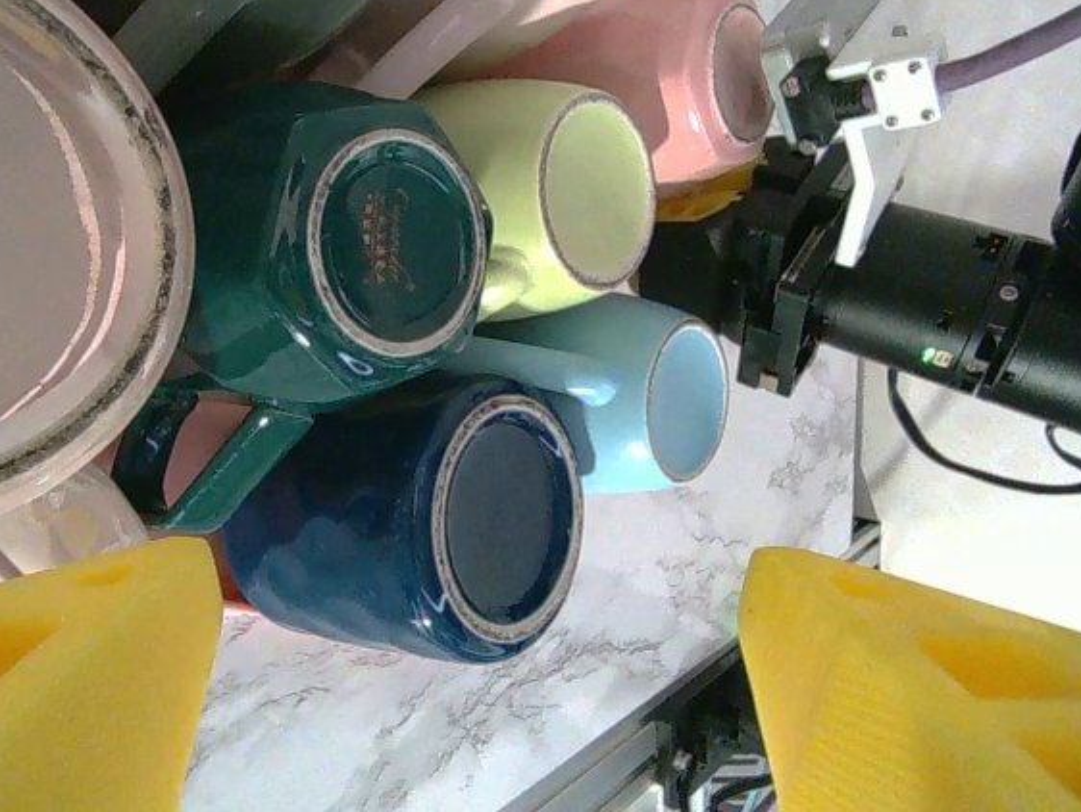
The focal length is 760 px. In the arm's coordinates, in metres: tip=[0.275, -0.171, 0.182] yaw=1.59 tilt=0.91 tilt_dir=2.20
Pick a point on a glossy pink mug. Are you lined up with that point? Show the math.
Glossy pink mug: at (660, 72)
Spot straight below the gripper: (260, 504)
Gap right in the image: about 0.152 m
Gap up in the image: about 0.113 m
Image right, in the arm's axes = (cos(yaw), sin(yaw)) = (cos(1.59), sin(1.59)) = (-0.019, 1.000)
Image up, in the arm's axes = (-sin(yaw), cos(yaw)) = (-1.000, -0.019)
Move = gap right * image right + gap up * image up = 0.152 * (-0.019, 1.000) + 0.113 * (-1.000, -0.019) = (-0.116, 0.150) m
Goal = tip + move = (0.275, -0.171) + (-0.116, 0.150) = (0.159, -0.021) m
Length of the move = sqrt((-0.116)^2 + 0.150^2) = 0.190 m
Lined up (within 0.02 m)? 0.190 >= 0.02, so no
